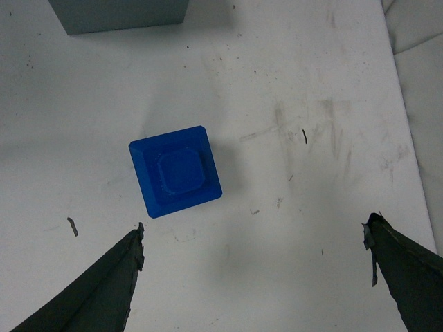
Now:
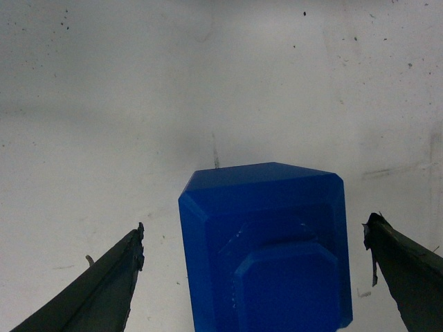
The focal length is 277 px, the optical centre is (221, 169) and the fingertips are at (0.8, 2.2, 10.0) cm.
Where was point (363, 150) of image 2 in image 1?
[237, 124]
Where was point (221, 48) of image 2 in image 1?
[139, 72]
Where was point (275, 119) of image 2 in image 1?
[180, 111]
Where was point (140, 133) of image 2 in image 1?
[94, 131]
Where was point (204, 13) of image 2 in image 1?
[124, 51]
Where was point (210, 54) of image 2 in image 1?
[132, 76]
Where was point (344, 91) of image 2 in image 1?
[219, 90]
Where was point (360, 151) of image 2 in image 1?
[236, 124]
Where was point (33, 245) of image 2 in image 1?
[25, 217]
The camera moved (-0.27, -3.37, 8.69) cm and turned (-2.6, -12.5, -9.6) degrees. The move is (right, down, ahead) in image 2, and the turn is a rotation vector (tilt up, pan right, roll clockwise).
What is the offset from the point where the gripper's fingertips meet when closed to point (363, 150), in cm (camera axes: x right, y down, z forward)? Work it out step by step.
Match in image 1: (237, 124)
Lens distortion: small
Corrected for the turn = (237, 124) rotated by (2.6, 12.5, 9.6) degrees = (308, 118)
Disparity in x = 308 - 363 = -55 px
Pixels from centre = 308 - 221 = 87 px
Depth = (focal length * move right - pixels from centre * move ahead) / disparity = (277 * (-0.27) - 87 * 8.69) / (-55) = (-74.79 - 756.03) / (-55) = -830.82 / (-55) = 15.1 cm
Right of the camera = (x - centre x) * depth / focal length = (363 - 221) * 15.1 / 277 = 7.7 cm
Down from the camera = (y - centre y) * depth / focal length = (150 - 169) * 15.1 / 277 = -1.0 cm
Offset = (right, down, depth) - fingertips = (7.7, -1.0, 15.1) - (0.8, 2.2, 10.0) = (6.9, -3.2, 5.1) cm
Would closing now pinch that exact spot? no
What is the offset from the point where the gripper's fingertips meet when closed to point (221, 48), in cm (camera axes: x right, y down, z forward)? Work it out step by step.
Match in image 1: (139, 72)
Lens distortion: small
Corrected for the turn = (139, 72) rotated by (2.6, 12.5, 9.6) degrees = (218, 54)
Disparity in y = 54 - 48 = 6 px, too small to triangulate
Estimated depth: about 14.0 cm
Right of the camera = (x - centre x) * depth / focal length = (221 - 221) * 14.0 / 277 = 0.0 cm
Down from the camera = (y - centre y) * depth / focal length = (48 - 169) * 14.0 / 277 = -6.1 cm
Offset = (right, down, depth) - fingertips = (0.0, -6.1, 14.0) - (0.8, 2.2, 10.0) = (-0.8, -8.3, 4.0) cm
Would closing now pinch that exact spot? no
